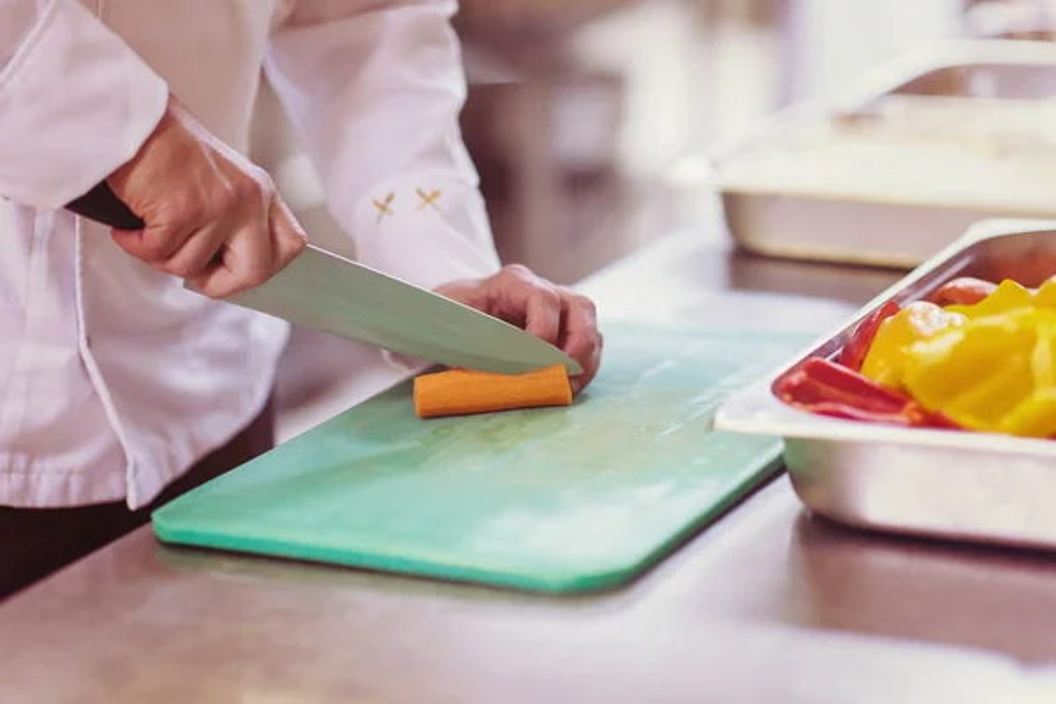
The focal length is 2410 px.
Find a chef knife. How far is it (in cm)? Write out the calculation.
Position in the image: (370, 307)
Endpoints: (67, 208), (581, 370)
Span in the image = sqrt((581 - 67)^2 + (370 - 208)^2) = 539 px
Physical span: about 34.2 cm
Distance from the camera = focal length * physical span / span in the image = 2410 * 34.2 / 539 = 152.9 cm
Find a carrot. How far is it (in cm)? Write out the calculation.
Position in the image: (490, 391)
Endpoints: (414, 396), (571, 386)
Span in the image = sqrt((571 - 414)^2 + (396 - 386)^2) = 157 px
Physical span: about 10.3 cm
Distance from the camera = focal length * physical span / span in the image = 2410 * 10.3 / 157 = 158.1 cm
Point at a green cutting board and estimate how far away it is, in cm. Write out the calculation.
Position in the image: (507, 474)
Endpoints: (159, 537), (777, 442)
Span in the image = sqrt((777 - 159)^2 + (537 - 442)^2) = 625 px
Physical span: about 37.3 cm
Distance from the camera = focal length * physical span / span in the image = 2410 * 37.3 / 625 = 143.8 cm
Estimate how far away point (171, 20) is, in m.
1.629
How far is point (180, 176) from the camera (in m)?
1.384
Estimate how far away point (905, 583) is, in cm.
129.8
